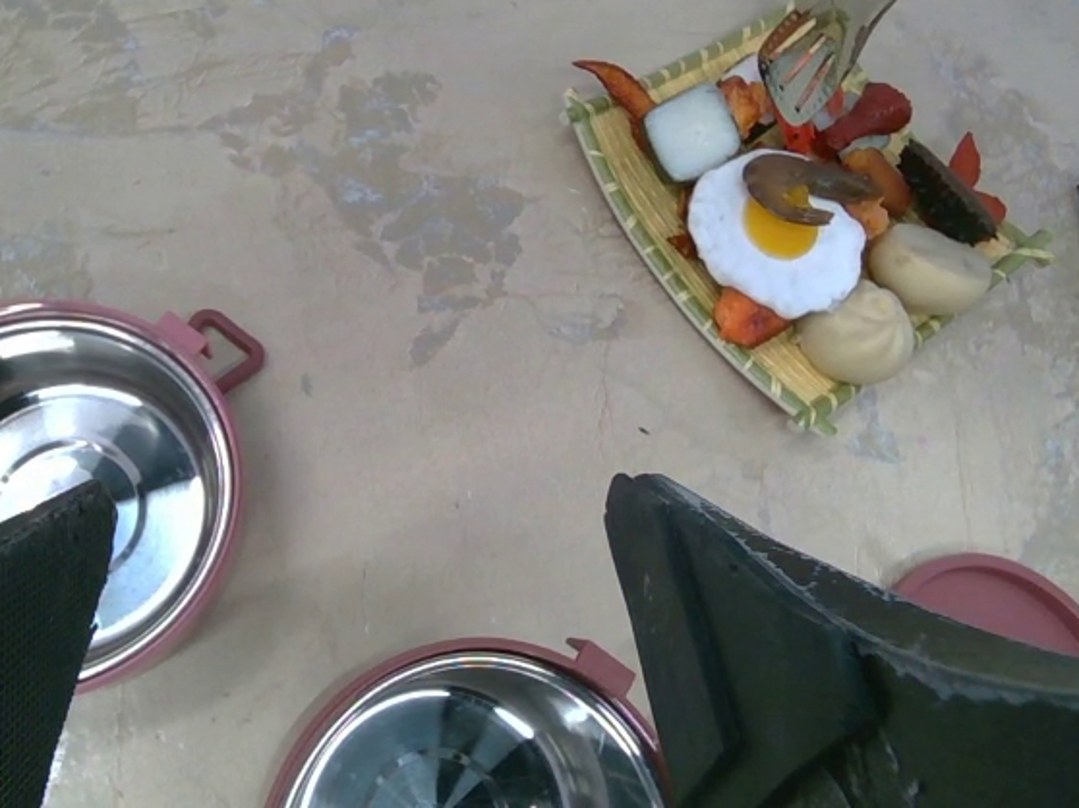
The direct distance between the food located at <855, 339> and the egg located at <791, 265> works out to 4.8 cm.
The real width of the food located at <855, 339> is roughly 4.9 cm.
